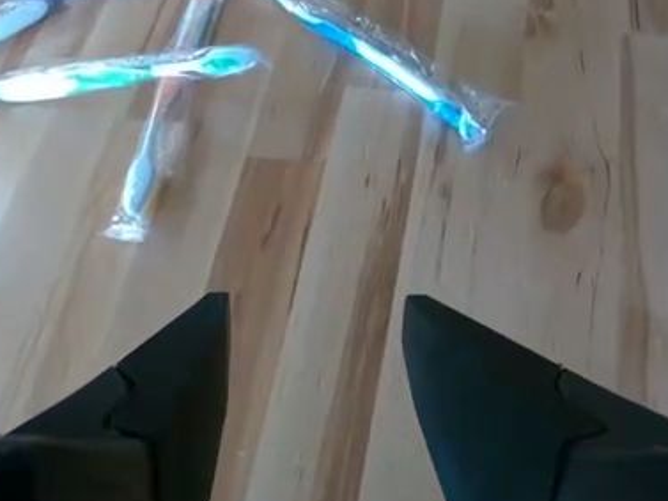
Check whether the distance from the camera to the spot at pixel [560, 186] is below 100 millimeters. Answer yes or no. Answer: No
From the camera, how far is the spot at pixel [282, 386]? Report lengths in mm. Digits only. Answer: 253
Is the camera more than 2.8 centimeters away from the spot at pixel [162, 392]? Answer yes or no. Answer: Yes
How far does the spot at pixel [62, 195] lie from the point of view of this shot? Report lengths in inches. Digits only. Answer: 12.2
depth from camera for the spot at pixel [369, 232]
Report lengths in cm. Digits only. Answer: 27.8
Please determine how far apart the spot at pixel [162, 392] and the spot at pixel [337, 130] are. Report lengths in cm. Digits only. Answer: 25.2
